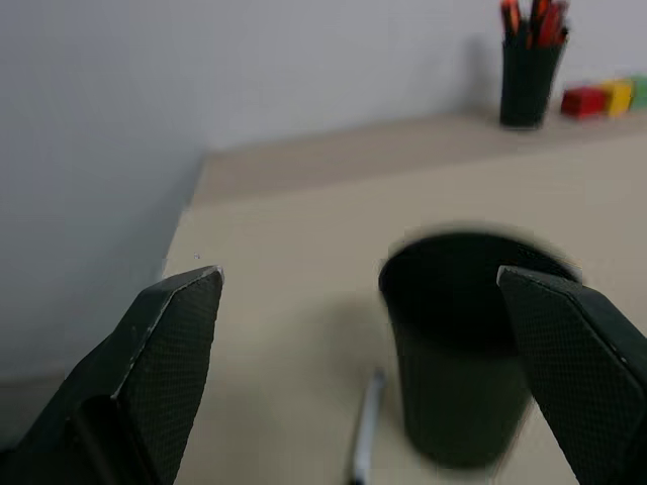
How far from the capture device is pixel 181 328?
3.02 inches

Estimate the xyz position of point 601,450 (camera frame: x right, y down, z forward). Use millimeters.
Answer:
(46, 34, 65)

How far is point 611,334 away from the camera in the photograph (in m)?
0.065

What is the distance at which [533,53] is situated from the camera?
0.507 meters

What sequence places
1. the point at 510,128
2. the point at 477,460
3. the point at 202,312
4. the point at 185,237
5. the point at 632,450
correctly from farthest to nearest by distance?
the point at 510,128 → the point at 185,237 → the point at 477,460 → the point at 202,312 → the point at 632,450

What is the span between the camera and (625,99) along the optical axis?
573 mm

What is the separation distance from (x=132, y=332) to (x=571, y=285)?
0.084 meters

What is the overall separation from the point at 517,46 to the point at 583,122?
0.519 feet

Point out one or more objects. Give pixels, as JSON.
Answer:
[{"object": "cup", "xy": [461, 344]}]

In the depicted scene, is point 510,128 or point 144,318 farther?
point 510,128

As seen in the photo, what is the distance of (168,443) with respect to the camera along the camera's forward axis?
0.069 m

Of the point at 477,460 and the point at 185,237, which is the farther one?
the point at 185,237

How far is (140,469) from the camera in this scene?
2.48 inches

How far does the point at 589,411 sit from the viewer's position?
0.222 feet

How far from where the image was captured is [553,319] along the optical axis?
0.258 ft

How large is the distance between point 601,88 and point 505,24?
0.177 metres

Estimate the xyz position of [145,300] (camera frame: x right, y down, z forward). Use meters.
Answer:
(-0.033, 0.010, 0.074)
